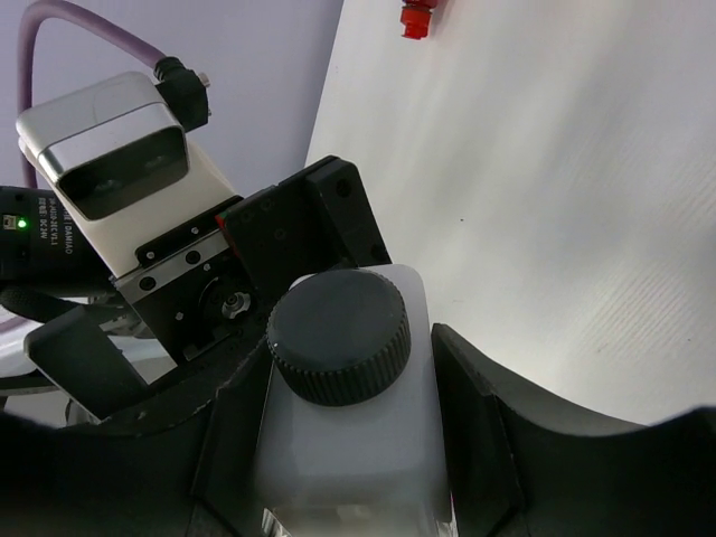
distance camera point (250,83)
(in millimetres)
675 millimetres
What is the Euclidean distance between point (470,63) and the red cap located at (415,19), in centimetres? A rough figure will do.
8 centimetres
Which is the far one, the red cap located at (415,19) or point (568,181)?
the red cap located at (415,19)
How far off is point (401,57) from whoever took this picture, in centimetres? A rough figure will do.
51 centimetres
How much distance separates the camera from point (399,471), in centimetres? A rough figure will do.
9 centimetres
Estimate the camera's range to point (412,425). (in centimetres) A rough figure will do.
10 centimetres
